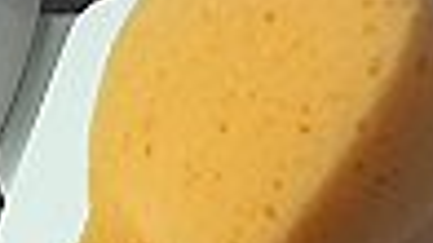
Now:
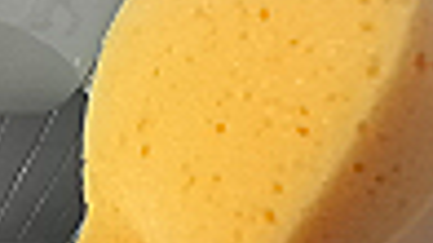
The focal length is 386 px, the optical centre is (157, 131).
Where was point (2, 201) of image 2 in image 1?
out of view
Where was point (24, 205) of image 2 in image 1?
out of view
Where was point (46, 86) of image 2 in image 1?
out of view
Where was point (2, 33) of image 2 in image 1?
out of view
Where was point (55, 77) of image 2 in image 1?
out of view
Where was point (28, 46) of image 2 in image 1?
out of view
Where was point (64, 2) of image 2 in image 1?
out of view
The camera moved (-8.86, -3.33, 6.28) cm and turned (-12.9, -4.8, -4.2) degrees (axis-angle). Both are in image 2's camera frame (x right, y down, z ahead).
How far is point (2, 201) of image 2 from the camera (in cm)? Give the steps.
Match in image 1: out of view, so can't triangulate
Estimated depth ≈ 81.0 cm
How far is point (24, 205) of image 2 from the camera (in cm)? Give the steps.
Match in image 1: out of view, so can't triangulate
Estimated depth ≈ 85.8 cm
